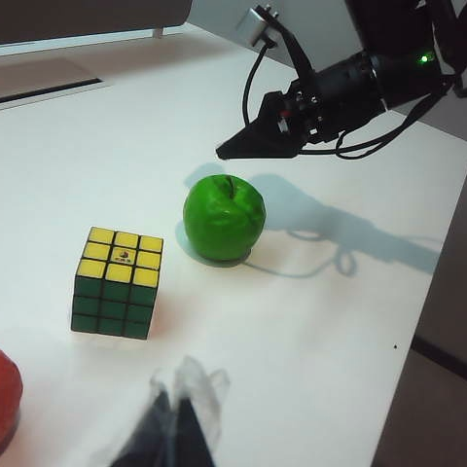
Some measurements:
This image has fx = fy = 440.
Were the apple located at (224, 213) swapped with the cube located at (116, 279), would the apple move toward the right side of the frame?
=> No
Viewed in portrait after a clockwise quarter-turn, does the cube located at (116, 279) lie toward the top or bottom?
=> Top
